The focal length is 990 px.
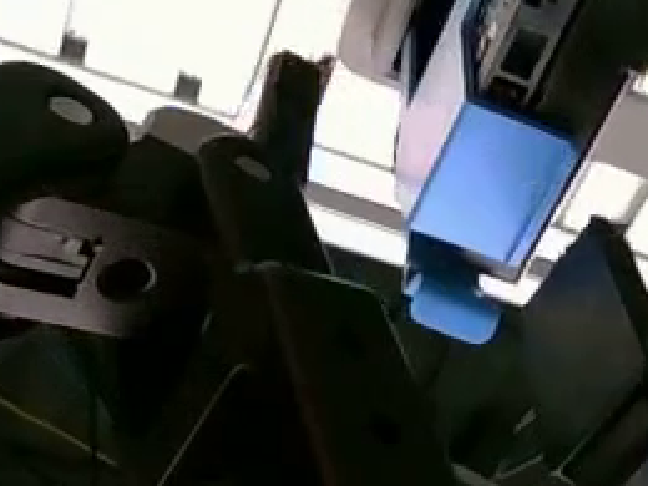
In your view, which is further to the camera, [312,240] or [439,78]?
[439,78]

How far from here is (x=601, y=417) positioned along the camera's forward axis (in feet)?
0.41

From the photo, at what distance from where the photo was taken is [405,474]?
7.8 centimetres

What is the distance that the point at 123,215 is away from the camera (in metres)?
0.10

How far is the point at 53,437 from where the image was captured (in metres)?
1.52

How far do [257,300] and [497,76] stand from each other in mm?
86

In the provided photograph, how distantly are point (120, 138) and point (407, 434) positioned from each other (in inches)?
1.88

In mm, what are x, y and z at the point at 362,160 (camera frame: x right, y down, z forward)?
(14, -29, 348)

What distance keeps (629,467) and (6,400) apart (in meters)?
1.47

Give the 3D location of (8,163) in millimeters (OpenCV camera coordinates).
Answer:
(-30, -8, 96)

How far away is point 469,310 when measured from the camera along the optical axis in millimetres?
180

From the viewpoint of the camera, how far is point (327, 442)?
7.8cm

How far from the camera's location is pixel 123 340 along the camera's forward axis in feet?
0.35

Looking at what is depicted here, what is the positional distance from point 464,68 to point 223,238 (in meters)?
0.08

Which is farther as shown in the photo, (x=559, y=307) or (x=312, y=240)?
(x=559, y=307)

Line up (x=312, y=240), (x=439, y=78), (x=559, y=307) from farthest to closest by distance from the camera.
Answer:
(x=439, y=78) → (x=559, y=307) → (x=312, y=240)

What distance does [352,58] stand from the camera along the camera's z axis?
0.32 m

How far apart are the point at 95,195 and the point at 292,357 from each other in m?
0.03

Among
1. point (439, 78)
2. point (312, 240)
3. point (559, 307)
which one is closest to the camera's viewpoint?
point (312, 240)

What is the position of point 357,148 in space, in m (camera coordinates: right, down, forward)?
(0.012, -0.033, 0.345)

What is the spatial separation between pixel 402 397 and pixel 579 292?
0.07 meters

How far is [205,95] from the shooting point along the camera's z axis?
0.34m
